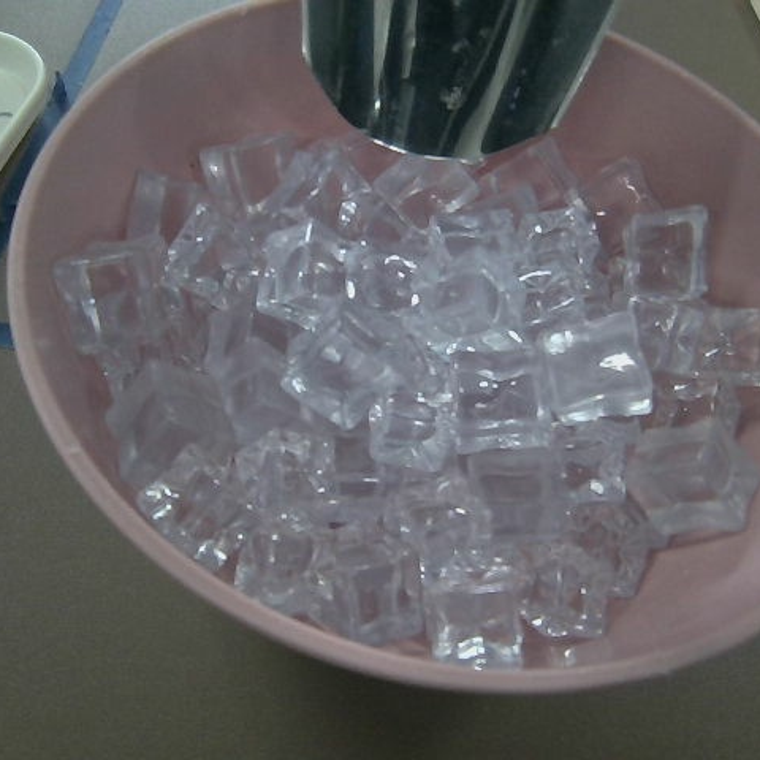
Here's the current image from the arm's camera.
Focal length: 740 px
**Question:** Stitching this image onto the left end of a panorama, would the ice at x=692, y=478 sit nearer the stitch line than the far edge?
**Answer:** yes

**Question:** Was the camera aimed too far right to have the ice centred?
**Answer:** no

